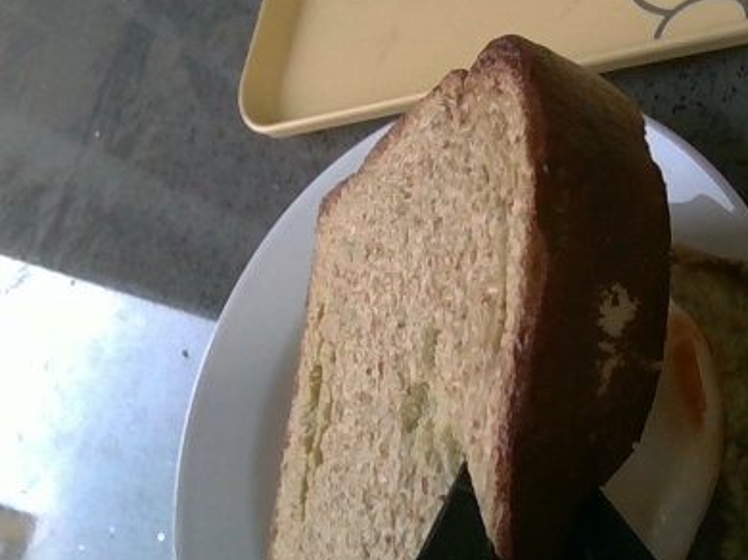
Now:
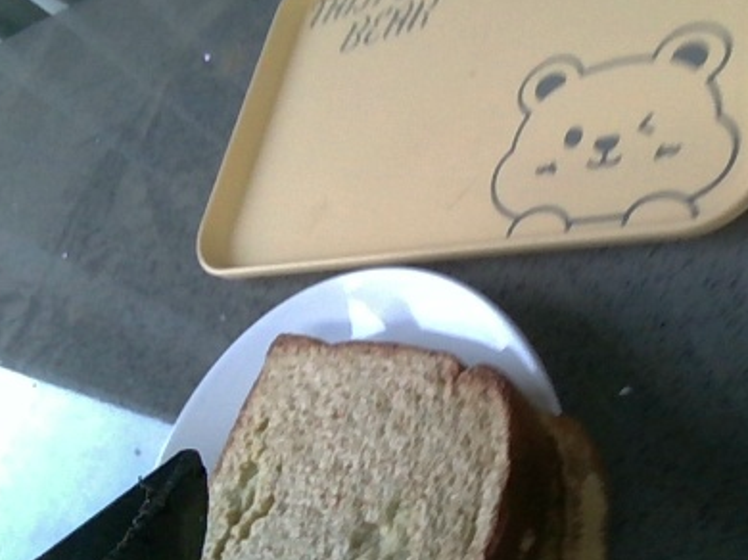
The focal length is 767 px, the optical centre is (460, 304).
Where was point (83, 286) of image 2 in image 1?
[118, 167]
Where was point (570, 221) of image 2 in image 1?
out of view
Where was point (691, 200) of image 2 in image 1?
out of view
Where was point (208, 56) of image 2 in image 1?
out of view
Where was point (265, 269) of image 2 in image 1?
[322, 119]
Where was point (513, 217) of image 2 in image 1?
[662, 13]
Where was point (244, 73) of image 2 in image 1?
out of view
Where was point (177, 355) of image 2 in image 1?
[224, 237]
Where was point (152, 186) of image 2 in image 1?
[187, 43]
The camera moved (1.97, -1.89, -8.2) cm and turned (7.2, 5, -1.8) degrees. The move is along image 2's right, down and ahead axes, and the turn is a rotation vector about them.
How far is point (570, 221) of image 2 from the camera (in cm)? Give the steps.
Match in image 1: out of view, so can't triangulate
Depth ≈ 30.3 cm
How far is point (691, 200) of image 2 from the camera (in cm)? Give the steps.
Match in image 1: out of view, so can't triangulate
Depth ≈ 27.7 cm
